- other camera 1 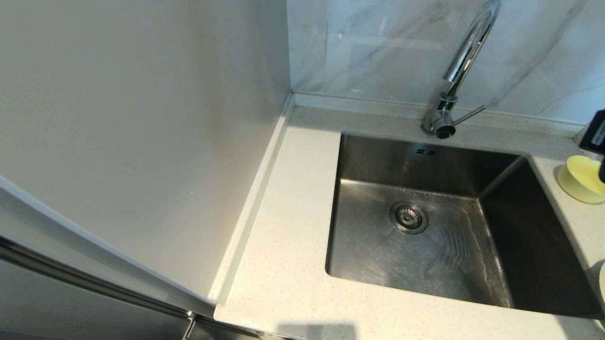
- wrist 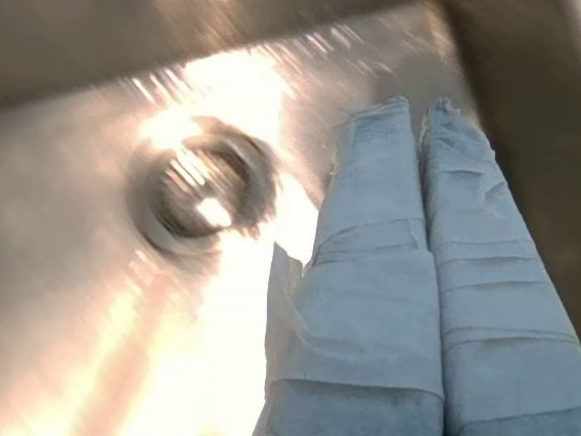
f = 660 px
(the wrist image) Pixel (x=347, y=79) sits 0.55 m from the camera.
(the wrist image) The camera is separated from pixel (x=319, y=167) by 0.54 m.
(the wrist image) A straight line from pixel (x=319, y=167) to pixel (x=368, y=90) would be 0.08 m long.
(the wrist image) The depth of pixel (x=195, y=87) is 0.55 m.
